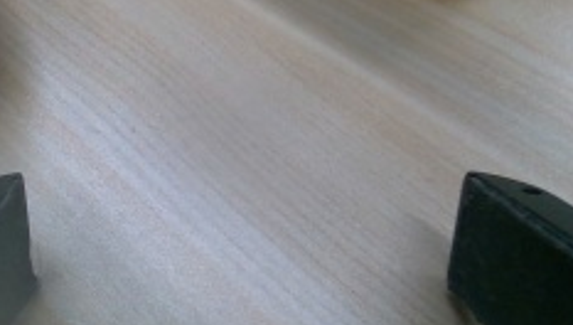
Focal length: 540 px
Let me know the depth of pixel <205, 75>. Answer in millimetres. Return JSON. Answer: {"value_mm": 124}
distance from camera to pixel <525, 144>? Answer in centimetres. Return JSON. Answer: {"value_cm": 12.6}
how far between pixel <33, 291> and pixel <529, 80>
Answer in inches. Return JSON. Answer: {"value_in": 4.7}
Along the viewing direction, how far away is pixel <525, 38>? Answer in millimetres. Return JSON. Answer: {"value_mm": 141}
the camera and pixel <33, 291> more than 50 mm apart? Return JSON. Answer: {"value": true}
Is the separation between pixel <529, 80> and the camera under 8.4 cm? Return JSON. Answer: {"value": false}
